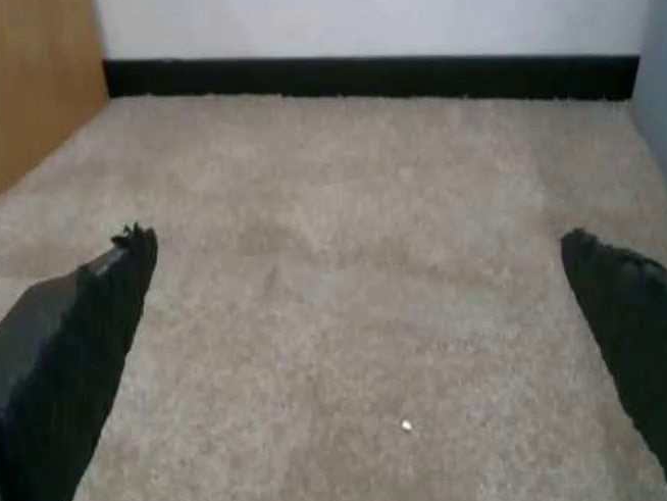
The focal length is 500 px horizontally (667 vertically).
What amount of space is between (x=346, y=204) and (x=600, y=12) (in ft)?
1.324

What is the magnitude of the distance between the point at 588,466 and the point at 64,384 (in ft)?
1.057

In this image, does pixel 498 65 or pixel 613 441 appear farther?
pixel 498 65

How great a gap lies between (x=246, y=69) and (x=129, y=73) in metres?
0.210

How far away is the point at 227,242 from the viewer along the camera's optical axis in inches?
20.22

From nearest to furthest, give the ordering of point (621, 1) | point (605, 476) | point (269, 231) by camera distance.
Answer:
1. point (605, 476)
2. point (269, 231)
3. point (621, 1)

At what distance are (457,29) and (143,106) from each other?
0.501m

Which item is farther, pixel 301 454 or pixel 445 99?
pixel 445 99

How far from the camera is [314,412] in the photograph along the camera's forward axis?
356mm

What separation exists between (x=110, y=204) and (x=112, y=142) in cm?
15.4

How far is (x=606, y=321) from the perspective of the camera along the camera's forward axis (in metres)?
0.108

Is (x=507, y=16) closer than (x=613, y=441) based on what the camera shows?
No

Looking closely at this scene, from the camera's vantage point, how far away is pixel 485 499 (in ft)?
0.995

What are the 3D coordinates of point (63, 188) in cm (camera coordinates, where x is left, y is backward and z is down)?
(34.6, -62.4, -6.0)

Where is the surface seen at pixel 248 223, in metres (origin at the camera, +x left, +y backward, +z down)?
(0.093, -0.536, -0.021)

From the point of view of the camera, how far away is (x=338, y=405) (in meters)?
0.359

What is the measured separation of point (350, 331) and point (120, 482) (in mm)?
190

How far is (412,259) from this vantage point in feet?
1.560

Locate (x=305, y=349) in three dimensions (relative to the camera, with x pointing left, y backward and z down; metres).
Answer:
(0.023, -0.400, 0.060)

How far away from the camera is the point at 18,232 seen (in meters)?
0.556

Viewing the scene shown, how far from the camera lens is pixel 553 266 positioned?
45.5 centimetres

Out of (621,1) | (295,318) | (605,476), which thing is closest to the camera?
(605,476)

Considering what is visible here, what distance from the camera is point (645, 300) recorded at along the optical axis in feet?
0.316
